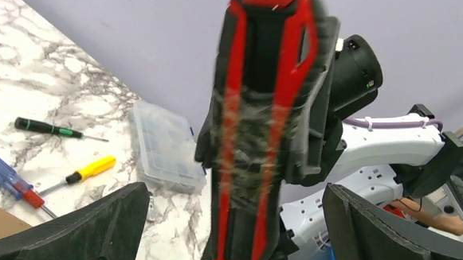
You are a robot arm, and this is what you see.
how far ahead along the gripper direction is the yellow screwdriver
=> 23 cm
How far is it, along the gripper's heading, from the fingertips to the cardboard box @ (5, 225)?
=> 6 cm
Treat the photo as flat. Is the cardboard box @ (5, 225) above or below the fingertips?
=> below
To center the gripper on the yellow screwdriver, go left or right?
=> left
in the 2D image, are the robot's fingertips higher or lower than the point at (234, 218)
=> higher
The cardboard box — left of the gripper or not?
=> yes
